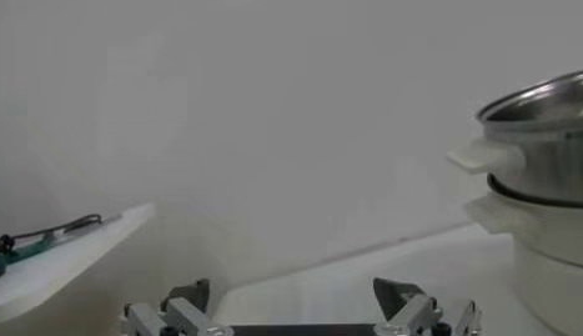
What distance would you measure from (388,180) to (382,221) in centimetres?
7.5

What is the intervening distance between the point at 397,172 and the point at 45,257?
54.6 centimetres

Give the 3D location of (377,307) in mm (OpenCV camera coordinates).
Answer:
(115, 188, 546)

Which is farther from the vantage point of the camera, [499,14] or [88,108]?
[88,108]

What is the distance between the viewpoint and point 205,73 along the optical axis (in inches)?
27.41

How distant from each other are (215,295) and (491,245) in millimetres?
479

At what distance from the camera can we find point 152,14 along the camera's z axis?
68.4 cm

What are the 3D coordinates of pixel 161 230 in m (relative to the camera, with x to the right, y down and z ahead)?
(-0.244, 0.117, 0.753)

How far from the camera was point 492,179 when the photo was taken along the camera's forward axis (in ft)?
1.44

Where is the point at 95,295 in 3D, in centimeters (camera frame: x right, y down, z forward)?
(-39.3, 25.4, 78.6)

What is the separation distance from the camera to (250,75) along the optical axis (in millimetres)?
693

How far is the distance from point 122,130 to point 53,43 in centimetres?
19.0

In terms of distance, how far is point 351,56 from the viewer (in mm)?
680

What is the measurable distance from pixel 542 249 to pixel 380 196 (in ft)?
1.16

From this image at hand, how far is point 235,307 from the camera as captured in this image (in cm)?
66.3

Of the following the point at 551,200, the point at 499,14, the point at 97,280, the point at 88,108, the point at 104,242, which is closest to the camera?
the point at 551,200

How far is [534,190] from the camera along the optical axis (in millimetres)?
362

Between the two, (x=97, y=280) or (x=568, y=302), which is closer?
(x=568, y=302)

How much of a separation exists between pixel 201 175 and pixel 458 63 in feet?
1.53

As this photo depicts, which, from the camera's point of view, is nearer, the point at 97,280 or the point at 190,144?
the point at 190,144

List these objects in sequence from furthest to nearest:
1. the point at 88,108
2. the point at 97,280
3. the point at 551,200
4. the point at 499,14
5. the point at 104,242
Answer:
the point at 97,280 → the point at 88,108 → the point at 499,14 → the point at 104,242 → the point at 551,200

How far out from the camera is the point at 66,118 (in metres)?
0.72

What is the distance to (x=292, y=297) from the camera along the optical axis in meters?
0.64
